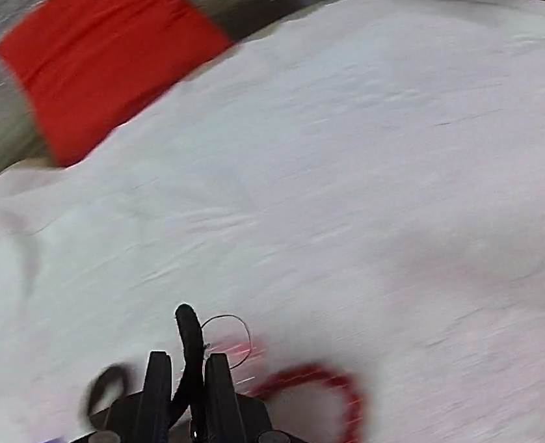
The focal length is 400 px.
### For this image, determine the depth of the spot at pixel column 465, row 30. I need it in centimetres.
32.7

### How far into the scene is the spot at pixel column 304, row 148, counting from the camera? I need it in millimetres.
308

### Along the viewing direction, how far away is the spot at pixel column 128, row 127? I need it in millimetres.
541

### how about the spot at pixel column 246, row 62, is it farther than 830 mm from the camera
no

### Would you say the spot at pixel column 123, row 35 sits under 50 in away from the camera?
yes

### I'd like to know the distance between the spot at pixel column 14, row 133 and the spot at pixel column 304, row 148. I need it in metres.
0.871

